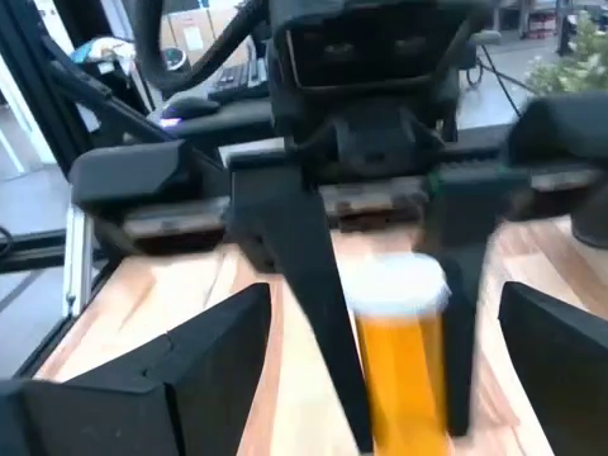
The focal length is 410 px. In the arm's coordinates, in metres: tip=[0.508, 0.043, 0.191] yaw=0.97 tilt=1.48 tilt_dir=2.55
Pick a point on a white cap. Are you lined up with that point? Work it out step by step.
White cap: pixel (397, 284)
Spot straight below the gripper: (390, 298)
Error right in the picture ≈ 0.002 m
Error up in the picture ≈ 0.000 m
Picture right, in the arm's axes = (cos(yaw), sin(yaw)) = (cos(0.97), sin(0.97)) = (0.565, 0.825)
Picture up, in the arm's axes = (-sin(yaw), cos(yaw)) = (-0.825, 0.565)
Move = error right * picture right + error up * picture up = 0.002 * (0.565, 0.825) + 0.000 * (-0.825, 0.565) = (0.001, 0.002) m
Target = tip + move = (0.508, 0.043) + (0.001, 0.002) = (0.509, 0.045) m
Length of the move = sqrt(0.001^2 + 0.002^2) = 0.002 m
Lined up (within 0.02 m)? 0.002 < 0.02, so yes
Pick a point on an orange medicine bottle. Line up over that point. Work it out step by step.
Orange medicine bottle: pixel (402, 361)
Spot straight below the gripper: (390, 298)
Error right in the picture ≈ 0.000 m
Error up in the picture ≈ -0.009 m
Picture right, in the arm's axes = (cos(yaw), sin(yaw)) = (cos(0.97), sin(0.97)) = (0.565, 0.825)
Picture up, in the arm's axes = (-sin(yaw), cos(yaw)) = (-0.825, 0.565)
Move = error right * picture right + error up * picture up = 0.000 * (0.565, 0.825) + (-0.009) * (-0.825, 0.565) = (0.007, -0.005) m
Target = tip + move = (0.508, 0.043) + (0.007, -0.005) = (0.515, 0.038) m
Length of the move = sqrt(0.007^2 + (-0.005)^2) = 0.009 m
Lined up already (within 0.02 m)? 0.009 < 0.02, so yes
